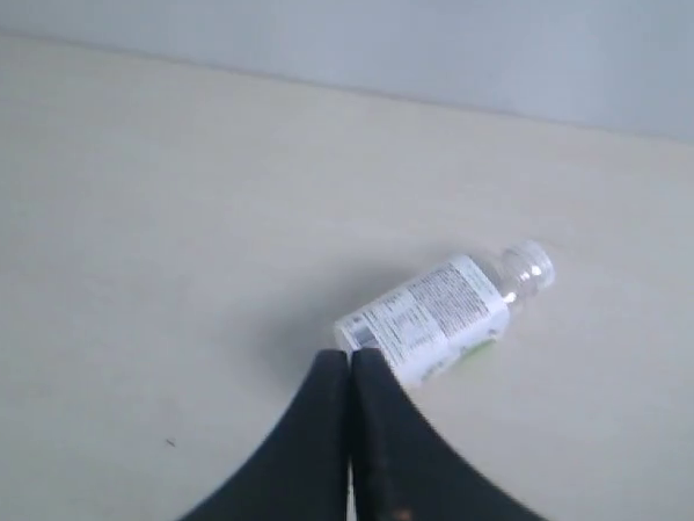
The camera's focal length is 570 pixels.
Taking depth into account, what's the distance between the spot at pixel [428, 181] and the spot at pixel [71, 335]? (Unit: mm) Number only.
346
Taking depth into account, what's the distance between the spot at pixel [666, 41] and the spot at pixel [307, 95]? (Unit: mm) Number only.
339
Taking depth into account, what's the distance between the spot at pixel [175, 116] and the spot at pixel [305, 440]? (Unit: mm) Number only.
590
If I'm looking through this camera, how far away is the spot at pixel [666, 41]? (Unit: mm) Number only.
461
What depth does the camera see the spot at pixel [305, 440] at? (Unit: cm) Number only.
8.3
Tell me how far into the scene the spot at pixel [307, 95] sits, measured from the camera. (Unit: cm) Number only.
61.6
